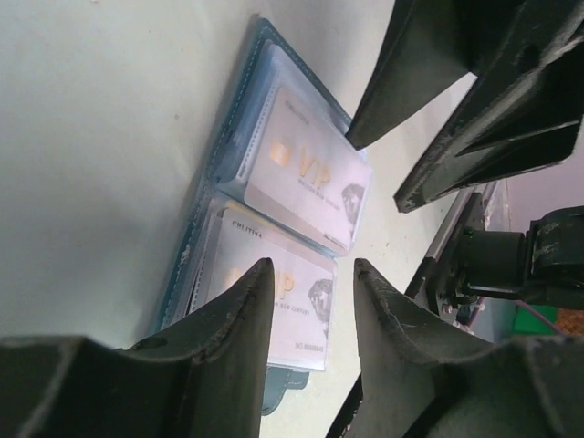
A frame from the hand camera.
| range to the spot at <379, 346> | 83 mm. |
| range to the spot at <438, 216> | 390 mm. |
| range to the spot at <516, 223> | 707 mm. |
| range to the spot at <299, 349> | 186 mm. |
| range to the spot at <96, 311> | 130 mm. |
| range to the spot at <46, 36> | 117 mm. |
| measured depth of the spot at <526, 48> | 130 mm. |
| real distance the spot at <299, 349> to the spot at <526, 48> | 154 mm. |
